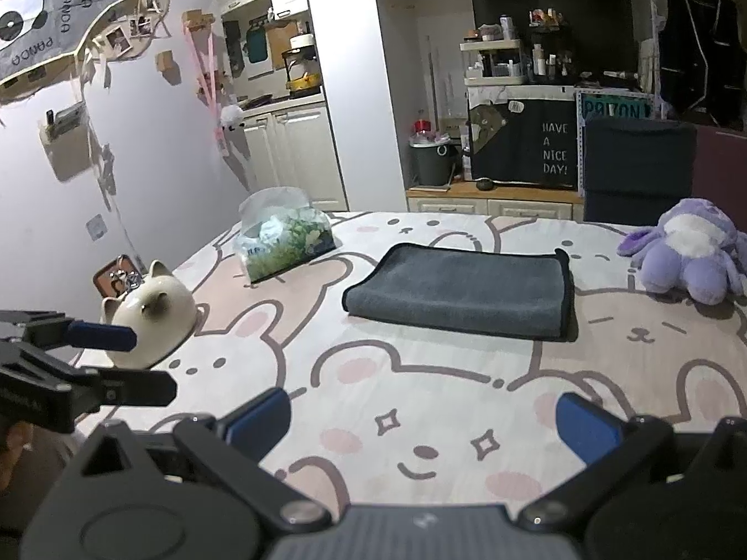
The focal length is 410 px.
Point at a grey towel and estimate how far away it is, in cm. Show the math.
Location: (447, 289)
Endpoints: (351, 286), (572, 295)
Span in pixels = sqrt((572 - 351)^2 + (295 - 286)^2) = 221 px
Real span: about 30.8 cm
Depth = focal length * real span / span in pixels = 410 * 30.8 / 221 = 57.1 cm
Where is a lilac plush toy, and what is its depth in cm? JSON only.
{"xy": [693, 249], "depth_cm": 48.1}
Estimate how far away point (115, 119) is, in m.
0.81
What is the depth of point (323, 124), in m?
2.39
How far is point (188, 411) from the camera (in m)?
0.44
